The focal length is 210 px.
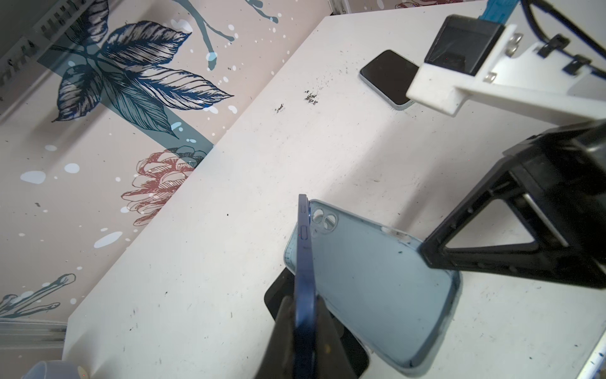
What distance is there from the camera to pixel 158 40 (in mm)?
488

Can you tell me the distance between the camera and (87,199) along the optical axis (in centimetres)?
52.3

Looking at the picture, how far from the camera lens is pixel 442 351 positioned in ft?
0.665

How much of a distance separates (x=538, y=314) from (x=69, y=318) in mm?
946

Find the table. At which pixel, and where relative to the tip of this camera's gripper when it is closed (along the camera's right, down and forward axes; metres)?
[229, 196], offset (-0.161, -0.025, 0.386)

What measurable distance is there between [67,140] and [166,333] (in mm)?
441

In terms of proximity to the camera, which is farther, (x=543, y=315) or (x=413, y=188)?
(x=413, y=188)

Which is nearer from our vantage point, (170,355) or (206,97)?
(170,355)

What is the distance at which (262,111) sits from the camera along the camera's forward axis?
1.927 feet

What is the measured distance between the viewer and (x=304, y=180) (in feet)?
1.289

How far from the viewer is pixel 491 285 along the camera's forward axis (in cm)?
20.7

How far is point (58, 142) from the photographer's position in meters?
0.458

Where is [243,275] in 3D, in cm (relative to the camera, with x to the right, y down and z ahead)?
(-9.8, 14.3, 35.9)

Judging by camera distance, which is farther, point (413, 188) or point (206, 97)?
point (206, 97)

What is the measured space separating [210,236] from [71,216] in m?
0.375

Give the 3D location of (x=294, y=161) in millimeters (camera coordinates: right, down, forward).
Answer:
(-15, -44, 430)

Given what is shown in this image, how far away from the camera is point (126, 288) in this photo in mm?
511

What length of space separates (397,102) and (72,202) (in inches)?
29.26
